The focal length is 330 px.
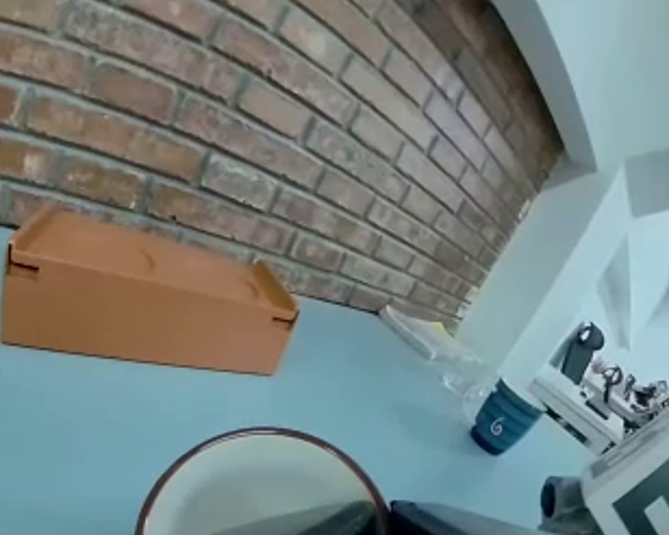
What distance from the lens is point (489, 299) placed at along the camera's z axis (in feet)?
3.01

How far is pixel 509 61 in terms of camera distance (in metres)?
0.64

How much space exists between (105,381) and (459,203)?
0.74 m

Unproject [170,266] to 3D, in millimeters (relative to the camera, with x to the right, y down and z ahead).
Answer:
(-149, -5, 292)

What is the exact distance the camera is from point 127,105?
1.235 feet

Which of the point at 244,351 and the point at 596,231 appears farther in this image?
the point at 596,231

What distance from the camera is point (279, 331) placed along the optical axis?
30.4 centimetres

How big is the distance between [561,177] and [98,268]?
3.560 ft

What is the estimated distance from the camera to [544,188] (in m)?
0.89

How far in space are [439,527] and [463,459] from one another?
12.65 inches

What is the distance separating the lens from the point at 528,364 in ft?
3.13

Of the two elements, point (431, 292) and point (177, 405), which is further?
point (431, 292)

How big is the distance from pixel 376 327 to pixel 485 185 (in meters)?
0.45

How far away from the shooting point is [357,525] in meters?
0.08

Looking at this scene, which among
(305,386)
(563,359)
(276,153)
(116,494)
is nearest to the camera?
(116,494)

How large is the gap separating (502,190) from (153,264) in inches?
32.36

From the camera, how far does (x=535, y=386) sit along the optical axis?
3.596 feet

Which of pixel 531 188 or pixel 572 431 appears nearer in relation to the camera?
pixel 531 188

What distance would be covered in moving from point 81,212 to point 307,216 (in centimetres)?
33.6

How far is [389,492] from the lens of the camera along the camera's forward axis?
0.754ft

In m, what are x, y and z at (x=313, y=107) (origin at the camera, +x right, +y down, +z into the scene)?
(-0.034, -0.245, 0.501)

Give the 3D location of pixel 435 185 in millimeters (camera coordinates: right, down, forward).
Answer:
(211, -179, 689)

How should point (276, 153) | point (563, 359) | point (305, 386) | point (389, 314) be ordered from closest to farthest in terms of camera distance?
point (305, 386) → point (276, 153) → point (389, 314) → point (563, 359)
